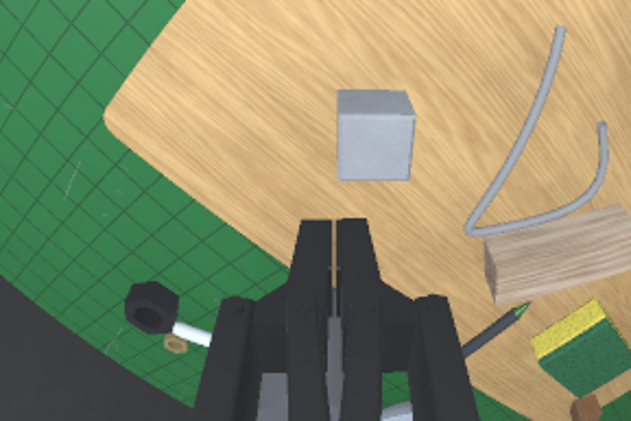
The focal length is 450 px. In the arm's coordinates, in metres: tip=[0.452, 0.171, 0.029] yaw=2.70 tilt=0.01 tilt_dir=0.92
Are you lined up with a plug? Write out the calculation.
Plug: at (193, 332)
Spot straight below the gripper: (333, 118)
Error right in the image ≈ -0.094 m
Error up in the image ≈ -0.150 m
Image right, in the arm's axes = (cos(yaw), sin(yaw)) = (cos(2.70), sin(2.70)) = (-0.904, 0.427)
Image up, in the arm's axes = (-sin(yaw), cos(yaw)) = (-0.427, -0.904)
Move = error right * image right + error up * image up = -0.094 * (-0.904, 0.427) + (-0.150) * (-0.427, -0.904) = (0.149, 0.095) m
Goal = tip + move = (0.452, 0.171) + (0.149, 0.095) = (0.601, 0.266) m
Length of the move = sqrt(0.149^2 + 0.095^2) = 0.177 m
Lined up (within 0.02 m)? 0.177 >= 0.02, so no
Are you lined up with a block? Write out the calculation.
Block: at (374, 136)
Spot straight below the gripper: (333, 118)
Error right in the image ≈ 0.016 m
Error up in the image ≈ 0.005 m (measured in the arm's xy plane; from this camera angle, the point appears below the landing spot)
Image right, in the arm's axes = (cos(yaw), sin(yaw)) = (cos(2.70), sin(2.70)) = (-0.904, 0.427)
Image up, in the arm's axes = (-sin(yaw), cos(yaw)) = (-0.427, -0.904)
Move = error right * image right + error up * image up = 0.016 * (-0.904, 0.427) + 0.005 * (-0.427, -0.904) = (-0.017, 0.002) m
Goal = tip + move = (0.452, 0.171) + (-0.017, 0.002) = (0.435, 0.173) m
Length of the move = sqrt((-0.017)^2 + 0.002^2) = 0.017 m
Lined up (within 0.02 m)? 0.017 < 0.02, so yes
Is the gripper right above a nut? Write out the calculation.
Nut: at (156, 299)
Spot straight below the gripper: (333, 118)
Error right in the image ≈ -0.109 m
Error up in the image ≈ -0.111 m
Image right, in the arm's axes = (cos(yaw), sin(yaw)) = (cos(2.70), sin(2.70)) = (-0.904, 0.427)
Image up, in the arm's axes = (-sin(yaw), cos(yaw)) = (-0.427, -0.904)
Move = error right * image right + error up * image up = -0.109 * (-0.904, 0.427) + (-0.111) * (-0.427, -0.904) = (0.146, 0.054) m
Goal = tip + move = (0.452, 0.171) + (0.146, 0.054) = (0.598, 0.225) m
Length of the move = sqrt(0.146^2 + 0.054^2) = 0.156 m
Lined up (within 0.02 m)? 0.156 >= 0.02, so no
